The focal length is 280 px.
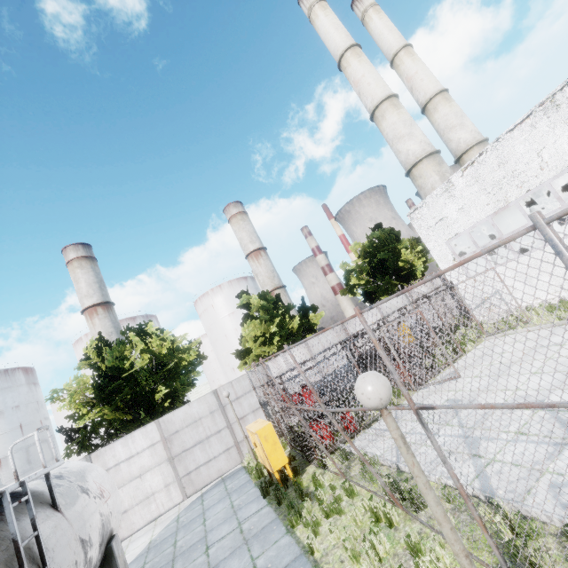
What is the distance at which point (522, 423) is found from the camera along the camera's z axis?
659 cm

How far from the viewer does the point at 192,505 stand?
11.8 m

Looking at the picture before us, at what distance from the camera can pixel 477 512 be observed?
377 centimetres

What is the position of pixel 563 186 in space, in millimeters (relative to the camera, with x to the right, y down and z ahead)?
(16186, -5635, 16469)

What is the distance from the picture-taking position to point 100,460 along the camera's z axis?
1245 cm

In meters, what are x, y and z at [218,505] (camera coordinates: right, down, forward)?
(-2.42, 8.20, 10.52)

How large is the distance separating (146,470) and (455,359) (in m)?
14.9

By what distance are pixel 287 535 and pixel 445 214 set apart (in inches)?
646

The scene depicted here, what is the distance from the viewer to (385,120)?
23.9m

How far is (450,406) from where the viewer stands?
354cm

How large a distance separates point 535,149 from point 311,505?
15.7 m

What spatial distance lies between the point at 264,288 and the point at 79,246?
3970 centimetres

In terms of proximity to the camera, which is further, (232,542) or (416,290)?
(416,290)

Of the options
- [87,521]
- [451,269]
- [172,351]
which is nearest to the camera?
[451,269]

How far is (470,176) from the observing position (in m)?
14.3

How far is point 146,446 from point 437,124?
112ft

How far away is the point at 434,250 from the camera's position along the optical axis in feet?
57.4

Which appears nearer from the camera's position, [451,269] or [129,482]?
[451,269]

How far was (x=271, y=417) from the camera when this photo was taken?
15.0 m

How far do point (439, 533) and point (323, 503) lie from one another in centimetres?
273

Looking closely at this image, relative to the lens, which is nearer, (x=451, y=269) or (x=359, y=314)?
(x=451, y=269)

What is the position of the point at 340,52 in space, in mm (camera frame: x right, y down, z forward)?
(5076, -20822, 25578)

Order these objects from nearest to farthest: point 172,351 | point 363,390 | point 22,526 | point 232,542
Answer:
point 363,390 → point 22,526 → point 232,542 → point 172,351
